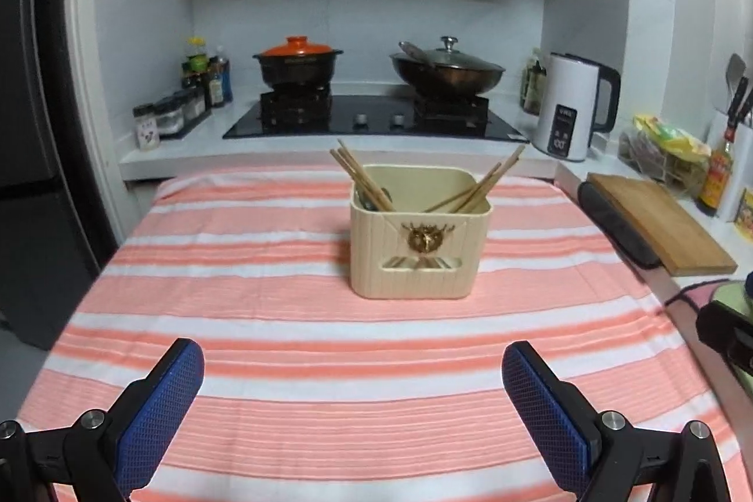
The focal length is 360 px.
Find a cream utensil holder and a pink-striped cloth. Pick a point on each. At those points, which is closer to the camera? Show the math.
Cream utensil holder: pixel (406, 253), depth ≈ 39.9 cm
Pink-striped cloth: pixel (355, 434), depth ≈ 29.3 cm
Comparison: 29.3 < 39.9
Closer to the camera: pink-striped cloth
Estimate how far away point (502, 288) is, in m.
0.45
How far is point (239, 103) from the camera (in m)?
1.10
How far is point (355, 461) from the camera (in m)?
0.27
